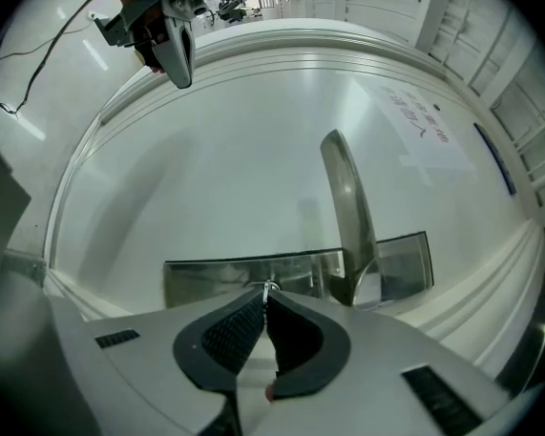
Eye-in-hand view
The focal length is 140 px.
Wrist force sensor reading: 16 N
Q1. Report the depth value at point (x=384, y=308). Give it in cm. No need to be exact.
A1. 11

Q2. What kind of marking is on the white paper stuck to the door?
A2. Printed writing in dark characters

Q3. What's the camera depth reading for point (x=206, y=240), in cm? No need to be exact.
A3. 16

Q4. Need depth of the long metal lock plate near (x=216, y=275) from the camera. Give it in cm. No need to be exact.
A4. 14

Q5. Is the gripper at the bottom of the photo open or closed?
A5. The gripper looks closed, with its fingertips together.

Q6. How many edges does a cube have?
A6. 12 edges

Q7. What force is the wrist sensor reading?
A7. 16 N

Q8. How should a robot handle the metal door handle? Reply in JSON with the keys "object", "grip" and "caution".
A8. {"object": "metal door handle", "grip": "hold the lever firmly near its free end", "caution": "turn it gently and stop if it resists, as the smooth metal may slip"}

